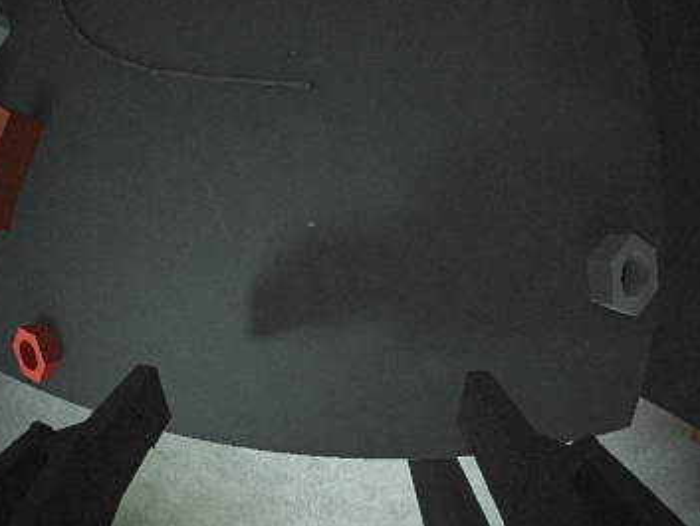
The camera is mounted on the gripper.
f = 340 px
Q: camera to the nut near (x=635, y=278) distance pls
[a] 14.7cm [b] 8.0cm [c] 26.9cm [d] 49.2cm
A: a
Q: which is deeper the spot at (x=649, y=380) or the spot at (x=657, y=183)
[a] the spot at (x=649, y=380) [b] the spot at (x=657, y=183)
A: a
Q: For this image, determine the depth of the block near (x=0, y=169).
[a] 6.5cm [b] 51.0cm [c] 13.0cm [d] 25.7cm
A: c
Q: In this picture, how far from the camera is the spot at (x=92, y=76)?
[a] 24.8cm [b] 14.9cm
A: b
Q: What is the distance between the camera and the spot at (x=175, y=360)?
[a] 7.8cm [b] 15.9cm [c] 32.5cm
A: b
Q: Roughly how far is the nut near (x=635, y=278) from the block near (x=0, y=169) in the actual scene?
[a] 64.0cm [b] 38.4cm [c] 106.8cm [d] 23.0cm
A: b
